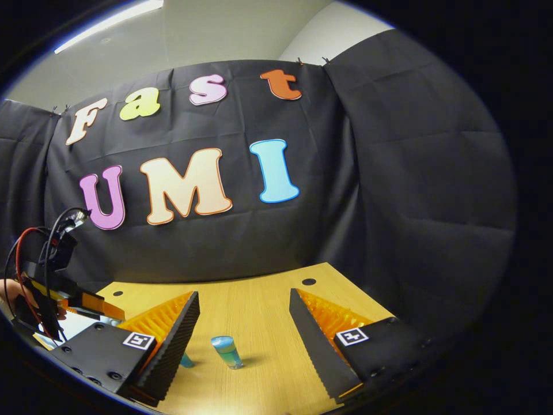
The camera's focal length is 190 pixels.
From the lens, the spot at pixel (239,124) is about 80 centimetres away.
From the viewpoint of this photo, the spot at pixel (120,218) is 60 centimetres away.
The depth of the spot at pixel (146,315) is 8 centimetres.
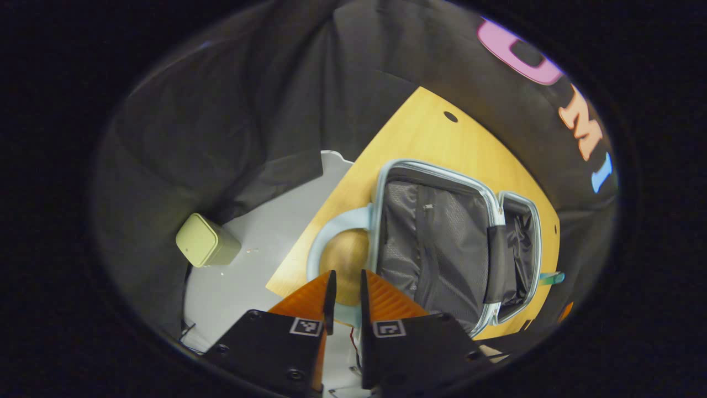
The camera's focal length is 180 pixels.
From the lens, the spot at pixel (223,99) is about 25 centimetres away.
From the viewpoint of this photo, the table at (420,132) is 34 centimetres away.
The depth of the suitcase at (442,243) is 20 centimetres.
